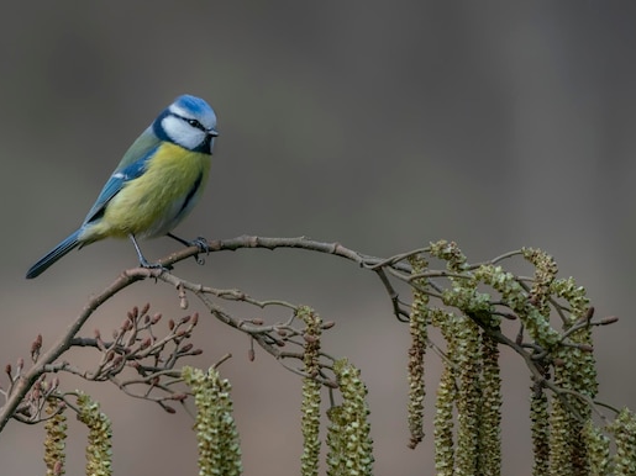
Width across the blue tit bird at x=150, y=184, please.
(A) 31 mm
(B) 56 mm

(B) 56 mm

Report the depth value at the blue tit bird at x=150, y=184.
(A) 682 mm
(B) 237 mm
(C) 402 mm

(A) 682 mm

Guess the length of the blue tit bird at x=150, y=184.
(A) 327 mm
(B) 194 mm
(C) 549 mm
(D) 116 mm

(D) 116 mm

